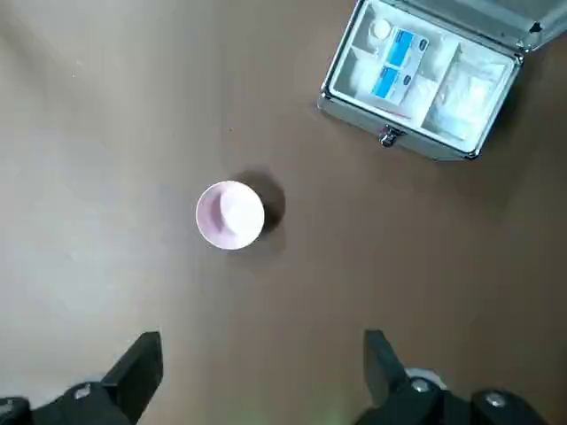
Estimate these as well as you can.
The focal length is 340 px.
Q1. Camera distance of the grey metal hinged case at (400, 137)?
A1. 56.1 cm

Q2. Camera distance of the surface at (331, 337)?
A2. 66.3 cm

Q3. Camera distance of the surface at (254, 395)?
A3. 68.3 cm

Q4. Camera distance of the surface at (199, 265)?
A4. 65.6 cm

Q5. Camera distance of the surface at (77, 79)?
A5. 62.2 cm

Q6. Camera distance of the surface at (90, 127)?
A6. 63.1 cm

